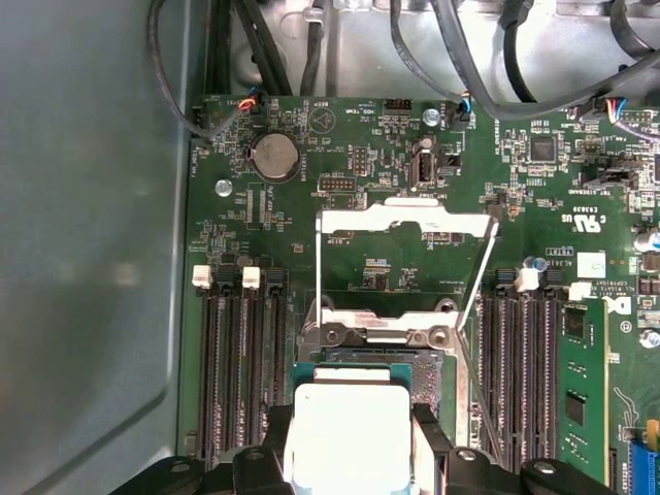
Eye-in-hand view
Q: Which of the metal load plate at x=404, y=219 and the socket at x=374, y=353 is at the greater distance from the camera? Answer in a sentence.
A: Seen from the camera, of the metal load plate at x=404, y=219 and the socket at x=374, y=353 the further one is the socket.
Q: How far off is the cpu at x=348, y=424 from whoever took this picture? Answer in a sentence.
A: From the lens, the cpu at x=348, y=424 is about 14.8 cm away.
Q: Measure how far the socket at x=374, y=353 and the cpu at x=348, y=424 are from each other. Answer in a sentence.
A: distance from the socket at x=374, y=353 to the cpu at x=348, y=424 is roughly 3.6 cm
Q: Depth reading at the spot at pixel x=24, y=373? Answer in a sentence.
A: The photo places the spot at pixel x=24, y=373 at a depth of 9.2 cm.
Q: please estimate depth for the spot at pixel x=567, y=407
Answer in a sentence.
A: Looking through the camera, the spot at pixel x=567, y=407 is about 17.0 cm away.
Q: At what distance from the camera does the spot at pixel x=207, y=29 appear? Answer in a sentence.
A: The photo places the spot at pixel x=207, y=29 at a depth of 20.1 cm.
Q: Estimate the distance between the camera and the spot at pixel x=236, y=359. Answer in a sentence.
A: The spot at pixel x=236, y=359 appears at a camera distance of 17.8 cm.
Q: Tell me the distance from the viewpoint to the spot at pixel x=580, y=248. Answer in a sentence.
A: The camera sees the spot at pixel x=580, y=248 at a depth of 18.6 cm.
